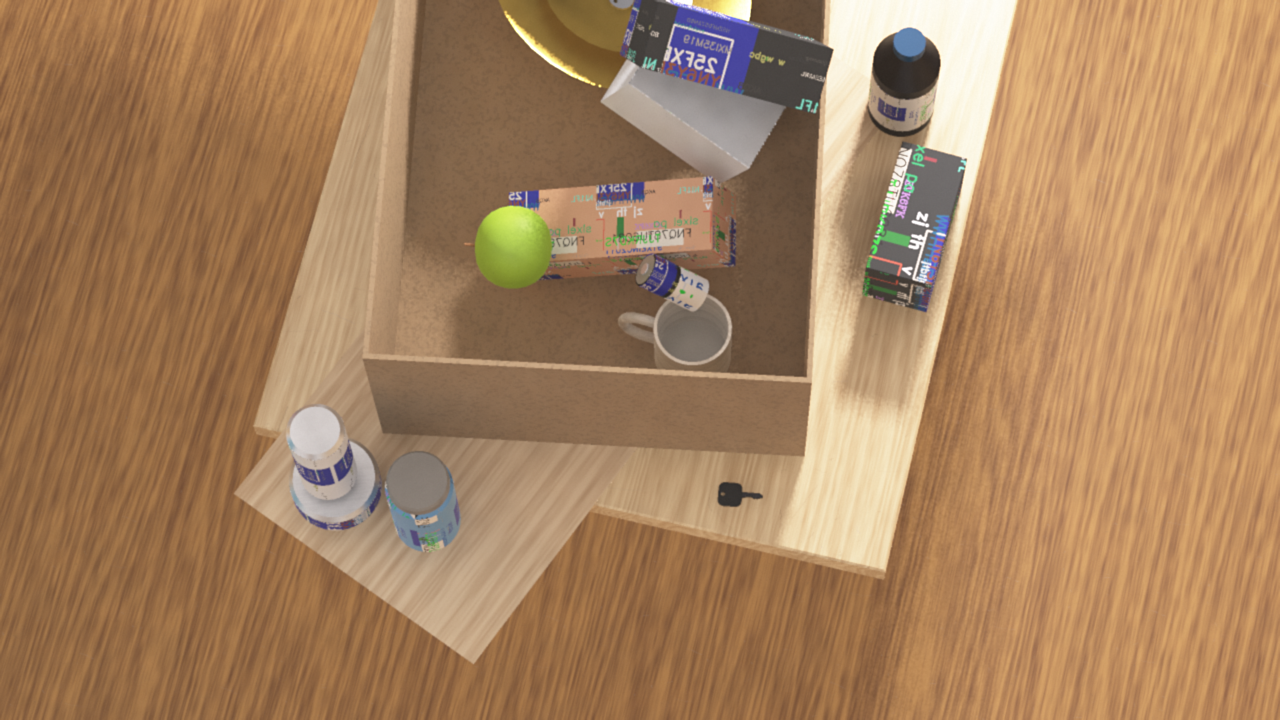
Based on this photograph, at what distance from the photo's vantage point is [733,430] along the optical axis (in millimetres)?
3311

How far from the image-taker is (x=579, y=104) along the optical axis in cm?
349.0

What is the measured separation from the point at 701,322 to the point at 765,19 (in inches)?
12.74

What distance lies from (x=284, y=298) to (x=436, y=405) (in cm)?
107.4

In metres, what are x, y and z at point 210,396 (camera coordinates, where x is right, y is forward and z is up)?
(-0.516, 4.296, -0.044)

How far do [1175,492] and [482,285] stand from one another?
1151 mm

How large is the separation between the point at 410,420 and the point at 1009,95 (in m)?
1.31

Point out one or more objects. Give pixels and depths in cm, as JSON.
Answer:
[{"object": "jar", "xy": [422, 501], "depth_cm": 322.6}, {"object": "box", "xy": [914, 226], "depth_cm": 336.6}]

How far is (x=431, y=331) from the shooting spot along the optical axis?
3.42m

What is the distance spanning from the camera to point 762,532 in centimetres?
335.1

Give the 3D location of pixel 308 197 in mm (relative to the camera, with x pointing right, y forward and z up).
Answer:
(-406, 4377, 199)

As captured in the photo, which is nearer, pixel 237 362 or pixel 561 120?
pixel 561 120

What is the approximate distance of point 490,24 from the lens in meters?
3.52

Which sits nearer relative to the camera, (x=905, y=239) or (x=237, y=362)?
(x=905, y=239)

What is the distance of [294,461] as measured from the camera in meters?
3.27

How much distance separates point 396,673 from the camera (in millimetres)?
4183

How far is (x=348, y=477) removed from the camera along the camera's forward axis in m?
3.30
